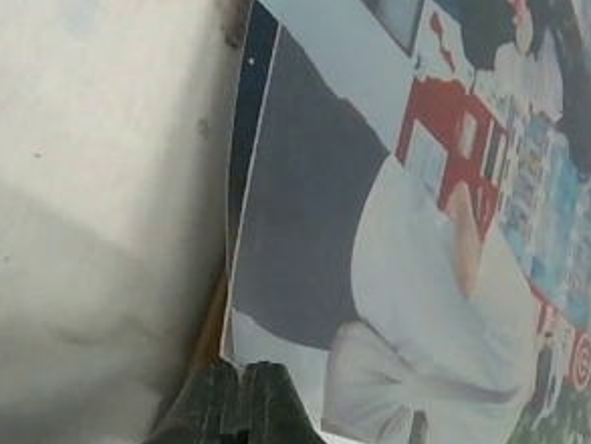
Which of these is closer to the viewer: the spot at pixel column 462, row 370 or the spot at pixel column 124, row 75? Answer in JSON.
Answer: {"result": "spot at pixel column 124, row 75"}
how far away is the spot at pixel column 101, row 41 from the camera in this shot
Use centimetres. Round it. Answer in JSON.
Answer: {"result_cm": 15}
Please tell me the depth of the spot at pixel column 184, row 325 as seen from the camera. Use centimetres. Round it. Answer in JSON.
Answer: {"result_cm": 17}
